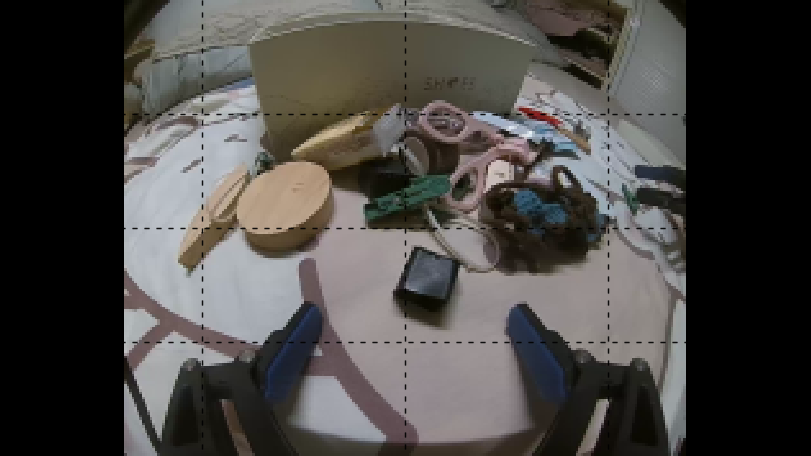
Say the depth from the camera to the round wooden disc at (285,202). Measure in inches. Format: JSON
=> {"value_in": 5.1}
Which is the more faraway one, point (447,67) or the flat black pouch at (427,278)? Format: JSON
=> {"value": "point (447,67)"}
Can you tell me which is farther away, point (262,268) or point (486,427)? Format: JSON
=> {"value": "point (262,268)"}
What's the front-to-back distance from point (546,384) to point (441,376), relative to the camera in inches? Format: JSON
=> {"value_in": 1.1}
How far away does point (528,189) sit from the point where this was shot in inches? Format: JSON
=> {"value_in": 4.7}
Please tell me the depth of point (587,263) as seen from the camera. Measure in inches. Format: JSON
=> {"value_in": 5.1}
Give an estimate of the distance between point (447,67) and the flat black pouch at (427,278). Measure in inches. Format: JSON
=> {"value_in": 7.8}
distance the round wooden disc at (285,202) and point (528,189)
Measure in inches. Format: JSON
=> {"value_in": 5.5}
